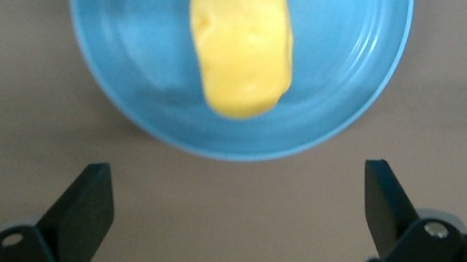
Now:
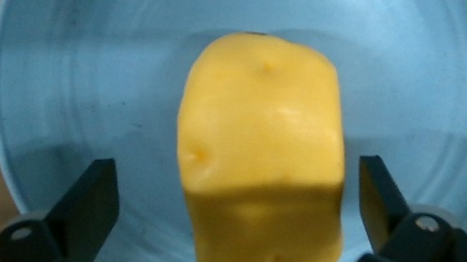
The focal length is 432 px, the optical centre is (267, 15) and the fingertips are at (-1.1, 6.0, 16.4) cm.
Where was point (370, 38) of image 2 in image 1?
out of view
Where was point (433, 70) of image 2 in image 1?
out of view
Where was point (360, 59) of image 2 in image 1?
out of view
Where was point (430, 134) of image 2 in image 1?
[350, 24]
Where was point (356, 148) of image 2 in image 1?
[302, 36]
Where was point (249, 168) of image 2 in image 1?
[232, 27]
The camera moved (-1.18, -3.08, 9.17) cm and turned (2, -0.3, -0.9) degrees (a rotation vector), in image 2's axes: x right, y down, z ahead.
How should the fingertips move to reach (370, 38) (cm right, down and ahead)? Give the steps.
Match in image 1: out of view, so can't triangulate
Estimated depth ≈ 16.4 cm
Right of the camera = (x - centre x) * depth / focal length = (370 - 267) * 16.4 / 432 = 3.9 cm
Down from the camera = (y - centre y) * depth / focal length = (38 - 15) * 16.4 / 432 = 0.9 cm
Offset = (right, down, depth) - fingertips = (3.9, 0.9, 16.4) - (-1.1, 6.0, 16.4) = (5.0, -5.1, 0.0) cm
Between the fingers? no
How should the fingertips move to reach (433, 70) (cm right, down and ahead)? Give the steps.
Match in image 1: out of view, so can't triangulate
Estimated depth ≈ 16.2 cm
Right of the camera = (x - centre x) * depth / focal length = (433 - 267) * 16.2 / 432 = 6.2 cm
Down from the camera = (y - centre y) * depth / focal length = (70 - 15) * 16.2 / 432 = 2.1 cm
Offset = (right, down, depth) - fingertips = (6.2, 2.1, 16.2) - (-1.1, 6.0, 16.4) = (7.3, -3.9, -0.2) cm
Between the fingers? no
